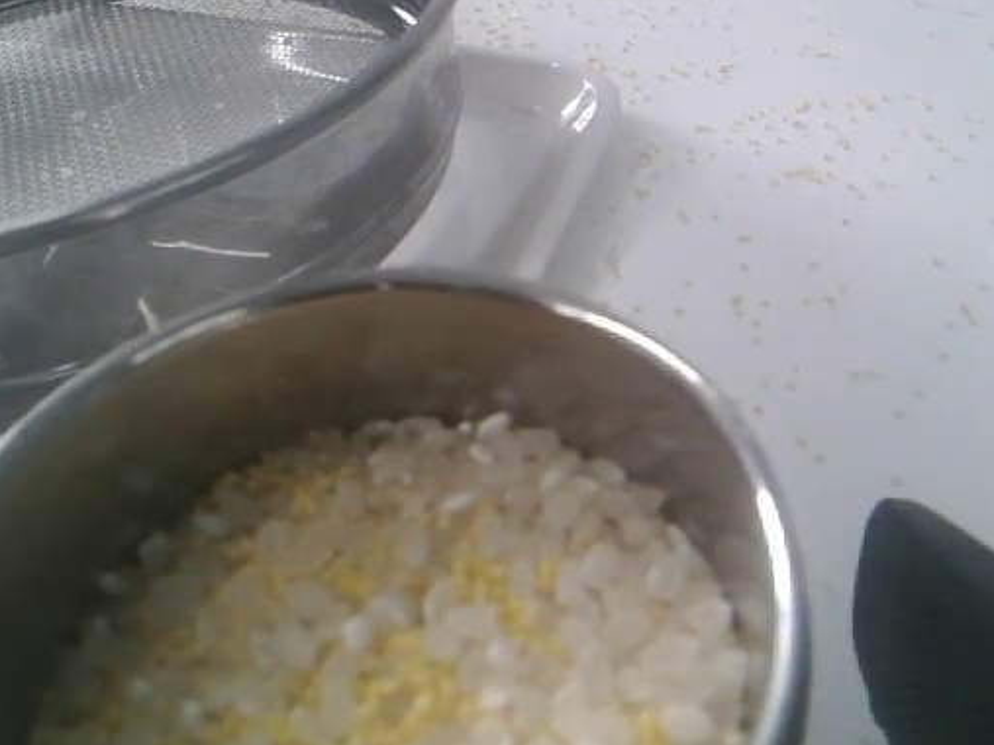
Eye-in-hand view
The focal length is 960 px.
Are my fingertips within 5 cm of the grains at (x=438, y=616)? Yes
